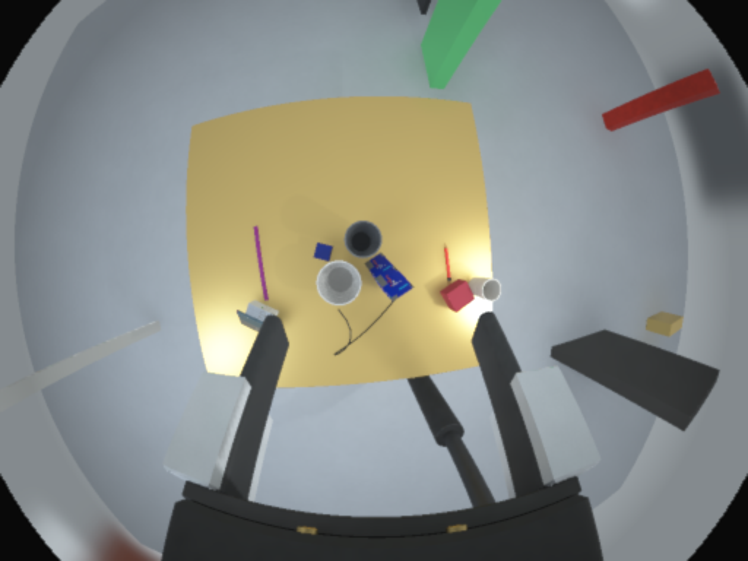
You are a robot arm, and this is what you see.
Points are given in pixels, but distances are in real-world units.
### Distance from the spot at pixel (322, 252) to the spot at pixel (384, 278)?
approximately 14.7 centimetres

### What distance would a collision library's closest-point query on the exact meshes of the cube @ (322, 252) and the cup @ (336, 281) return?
approximately 1.1 centimetres

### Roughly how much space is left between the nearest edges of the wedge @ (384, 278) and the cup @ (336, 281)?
approximately 2.8 centimetres

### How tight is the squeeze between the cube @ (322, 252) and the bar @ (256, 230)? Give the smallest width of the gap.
approximately 12.5 centimetres

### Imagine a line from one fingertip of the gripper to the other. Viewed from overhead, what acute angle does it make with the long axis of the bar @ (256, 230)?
approximately 83 deg

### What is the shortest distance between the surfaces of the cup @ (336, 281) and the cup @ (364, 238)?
approximately 2.0 centimetres

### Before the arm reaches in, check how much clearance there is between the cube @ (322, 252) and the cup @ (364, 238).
approximately 3.4 centimetres

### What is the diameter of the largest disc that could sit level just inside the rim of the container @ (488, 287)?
approximately 4.7 centimetres

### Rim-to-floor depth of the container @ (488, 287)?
approximately 7.0 centimetres

